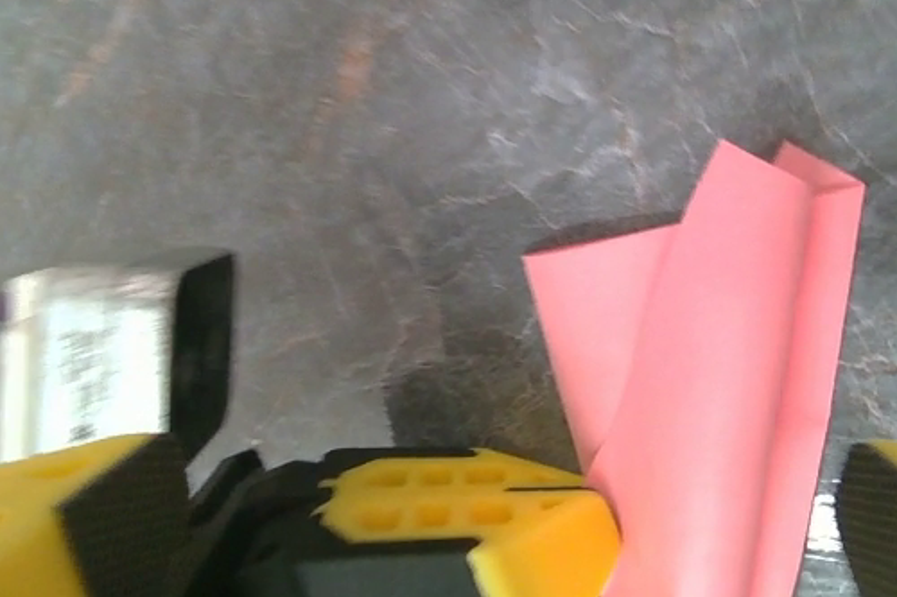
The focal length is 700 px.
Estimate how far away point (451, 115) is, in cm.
17.5
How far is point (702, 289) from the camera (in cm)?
13.7
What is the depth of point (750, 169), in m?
0.131
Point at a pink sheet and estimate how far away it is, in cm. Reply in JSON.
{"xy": [691, 330], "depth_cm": 14.0}
